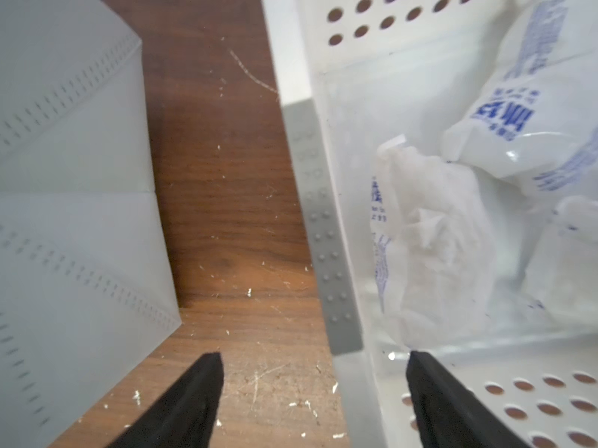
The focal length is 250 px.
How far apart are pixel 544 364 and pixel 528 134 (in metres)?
0.118

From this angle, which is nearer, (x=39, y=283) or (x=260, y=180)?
(x=39, y=283)

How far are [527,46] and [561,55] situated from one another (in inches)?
0.61

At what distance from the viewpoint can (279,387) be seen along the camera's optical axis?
6.53 inches

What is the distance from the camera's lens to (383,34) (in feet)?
0.502

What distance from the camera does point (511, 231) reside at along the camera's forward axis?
0.503 feet

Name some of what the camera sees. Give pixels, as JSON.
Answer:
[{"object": "ice pack", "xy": [435, 240]}]

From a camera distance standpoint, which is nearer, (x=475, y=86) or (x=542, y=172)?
(x=542, y=172)

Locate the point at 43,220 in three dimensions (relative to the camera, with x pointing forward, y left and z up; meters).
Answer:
(0.109, 0.110, 0.001)

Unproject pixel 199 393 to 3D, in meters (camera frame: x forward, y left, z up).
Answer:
(0.077, 0.030, -0.048)

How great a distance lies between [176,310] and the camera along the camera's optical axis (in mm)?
173

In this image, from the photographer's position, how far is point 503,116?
0.126 m

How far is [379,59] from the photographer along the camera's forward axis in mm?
168

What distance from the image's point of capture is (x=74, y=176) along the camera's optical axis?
0.397 feet

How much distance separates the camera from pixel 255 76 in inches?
7.00

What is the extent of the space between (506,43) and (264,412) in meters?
0.253

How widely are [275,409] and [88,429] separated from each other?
0.138 meters

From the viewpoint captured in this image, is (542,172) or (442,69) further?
(442,69)
